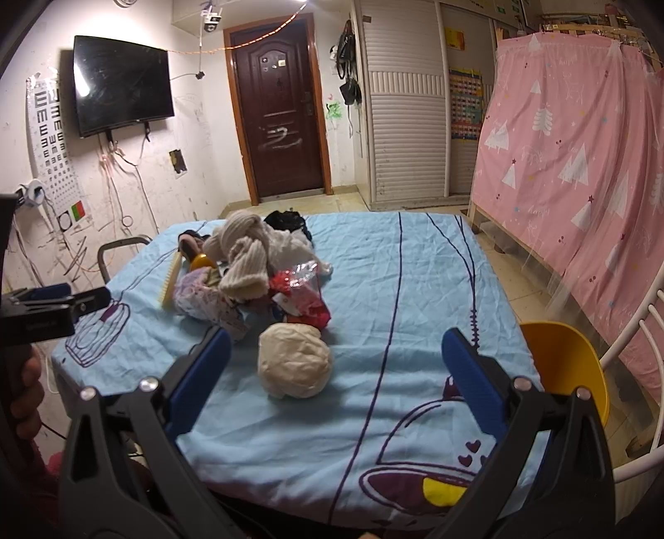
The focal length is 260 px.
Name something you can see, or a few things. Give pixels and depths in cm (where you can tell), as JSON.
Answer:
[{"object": "pink curtain", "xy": [573, 158]}, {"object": "yellow chair", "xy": [569, 365]}, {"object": "crumpled cream paper ball", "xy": [295, 361], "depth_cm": 15.8}]

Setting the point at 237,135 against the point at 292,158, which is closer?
the point at 237,135

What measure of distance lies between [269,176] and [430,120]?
170.6 cm

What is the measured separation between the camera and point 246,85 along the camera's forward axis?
2009 mm

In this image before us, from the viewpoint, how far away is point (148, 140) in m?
1.143

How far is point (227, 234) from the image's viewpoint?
246mm

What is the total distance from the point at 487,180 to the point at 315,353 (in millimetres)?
1722

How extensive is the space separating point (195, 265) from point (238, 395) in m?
0.179

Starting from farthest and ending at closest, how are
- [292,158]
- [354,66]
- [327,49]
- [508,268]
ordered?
[292,158] → [327,49] → [354,66] → [508,268]

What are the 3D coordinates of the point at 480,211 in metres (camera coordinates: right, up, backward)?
(1.011, 0.351, -1.563)

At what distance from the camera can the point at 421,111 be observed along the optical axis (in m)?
1.742

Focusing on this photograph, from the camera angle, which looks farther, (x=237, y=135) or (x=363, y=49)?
(x=237, y=135)

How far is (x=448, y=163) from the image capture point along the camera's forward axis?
1.995 meters

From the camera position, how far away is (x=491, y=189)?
1.397 m

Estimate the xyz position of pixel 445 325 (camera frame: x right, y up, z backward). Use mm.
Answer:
(97, -57, -209)

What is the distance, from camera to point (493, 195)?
4.548 ft

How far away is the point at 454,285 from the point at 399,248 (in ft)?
0.305

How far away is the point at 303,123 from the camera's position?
2339 millimetres
